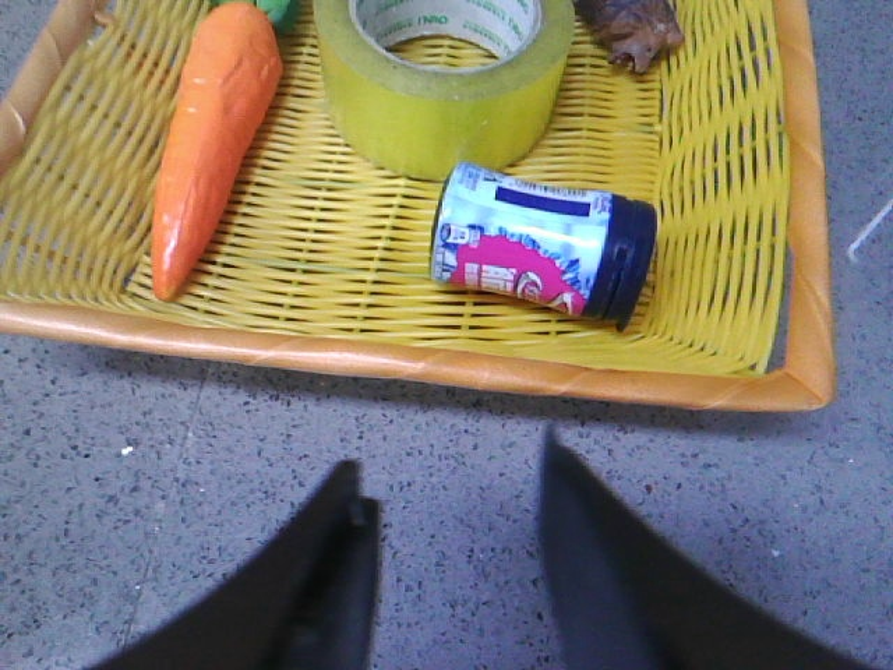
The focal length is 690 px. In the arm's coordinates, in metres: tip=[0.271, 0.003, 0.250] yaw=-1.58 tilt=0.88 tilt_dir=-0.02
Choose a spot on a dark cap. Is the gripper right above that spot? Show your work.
Dark cap: at (623, 261)
Spot straight below the gripper: (456, 613)
Gap right in the picture ≈ 0.061 m
Gap up in the picture ≈ 0.107 m
Picture right, in the arm's axes = (cos(yaw), sin(yaw)) = (cos(-1.58), sin(-1.58)) = (-0.009, -1.000)
Picture up, in the arm's axes = (-sin(yaw), cos(yaw)) = (1.000, -0.009)
Move = gap right × picture right + gap up × picture up = 0.061 × (-0.009, -1.000) + 0.107 × (1.000, -0.009) = (0.106, -0.062) m
New position = tip + move = (0.271, 0.003) + (0.106, -0.062) = (0.377, -0.059) m
Length of the move = √(0.106² + (-0.062)²) = 0.123 m
Lined up (within 0.02 m)? 0.123 ≥ 0.02, so no
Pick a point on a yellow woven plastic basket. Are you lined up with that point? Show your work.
Yellow woven plastic basket: at (726, 210)
Spot straight below the gripper: (456, 613)
Gap right in the picture ≈ 0.108 m
Gap up in the picture ≈ 0.139 m
Picture right, in the arm's axes = (cos(yaw), sin(yaw)) = (cos(-1.58), sin(-1.58)) = (-0.009, -1.000)
Picture up, in the arm's axes = (-sin(yaw), cos(yaw)) = (1.000, -0.009)
Move = gap right × picture right + gap up × picture up = 0.108 × (-0.009, -1.000) + 0.139 × (1.000, -0.009) = (0.138, -0.109) m
New position = tip + move = (0.271, 0.003) + (0.138, -0.109) = (0.409, -0.106) m
Length of the move = √(0.138² + (-0.109)²) = 0.176 m
Lined up (within 0.02 m)? 0.176 ≥ 0.02, so no
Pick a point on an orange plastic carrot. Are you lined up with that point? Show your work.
Orange plastic carrot: at (212, 133)
Spot straight below the gripper: (456, 613)
Gap right in the picture ≈ -0.098 m
Gap up in the picture ≈ 0.180 m
Picture right, in the arm's axes = (cos(yaw), sin(yaw)) = (cos(-1.58), sin(-1.58)) = (-0.009, -1.000)
Picture up, in the arm's axes = (-sin(yaw), cos(yaw)) = (1.000, -0.009)
Move = gap right × picture right + gap up × picture up = -0.098 × (-0.009, -1.000) + 0.180 × (1.000, -0.009) = (0.181, 0.096) m
New position = tip + move = (0.271, 0.003) + (0.181, 0.096) = (0.452, 0.099) m
Length of the move = √(0.181² + 0.096²) = 0.205 m
Lined up (within 0.02 m)? 0.205 ≥ 0.02, so no
